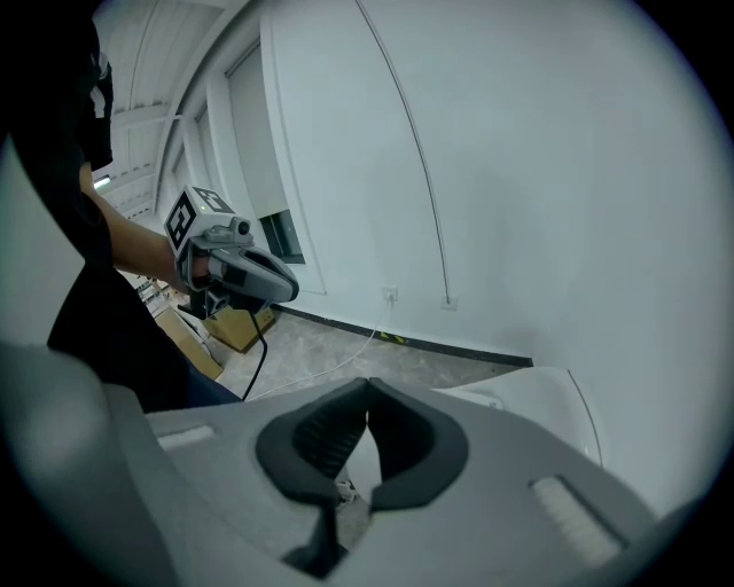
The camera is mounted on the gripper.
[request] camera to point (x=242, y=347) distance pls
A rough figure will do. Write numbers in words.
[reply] one hundred twenty-nine centimetres
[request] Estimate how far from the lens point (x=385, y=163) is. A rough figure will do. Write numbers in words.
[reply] sixty-nine centimetres
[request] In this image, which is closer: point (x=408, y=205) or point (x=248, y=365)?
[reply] point (x=408, y=205)
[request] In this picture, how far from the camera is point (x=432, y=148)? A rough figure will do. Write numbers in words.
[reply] fifty-seven centimetres
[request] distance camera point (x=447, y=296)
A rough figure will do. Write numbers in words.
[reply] ninety centimetres
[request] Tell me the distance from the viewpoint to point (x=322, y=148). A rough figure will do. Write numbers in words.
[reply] seventy-five centimetres
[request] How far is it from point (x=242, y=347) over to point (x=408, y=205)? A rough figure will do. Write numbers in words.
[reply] one hundred sixty-six centimetres
